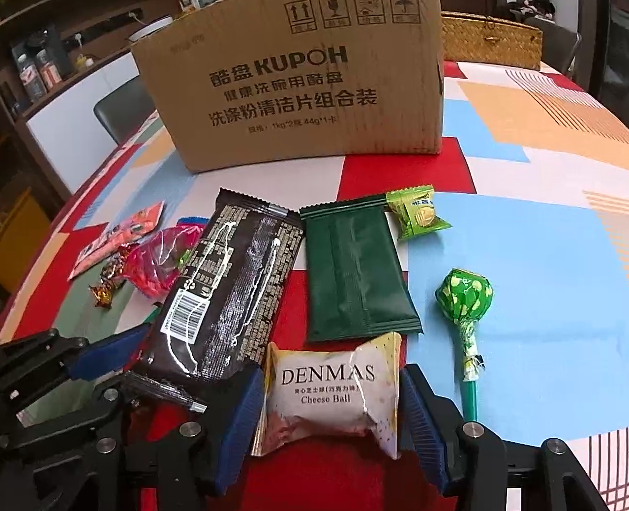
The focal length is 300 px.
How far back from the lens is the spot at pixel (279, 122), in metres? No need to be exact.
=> Somewhere near 0.22 metres.
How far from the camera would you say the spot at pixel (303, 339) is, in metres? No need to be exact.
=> About 0.14 metres.
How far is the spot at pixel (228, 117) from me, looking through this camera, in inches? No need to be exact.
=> 9 inches or so.
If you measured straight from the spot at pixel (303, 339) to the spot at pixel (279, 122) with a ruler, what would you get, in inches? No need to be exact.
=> Estimated: 7 inches.
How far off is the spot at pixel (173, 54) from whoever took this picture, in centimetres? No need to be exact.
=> Approximately 18 centimetres.
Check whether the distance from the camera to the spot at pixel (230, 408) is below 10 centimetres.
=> Yep
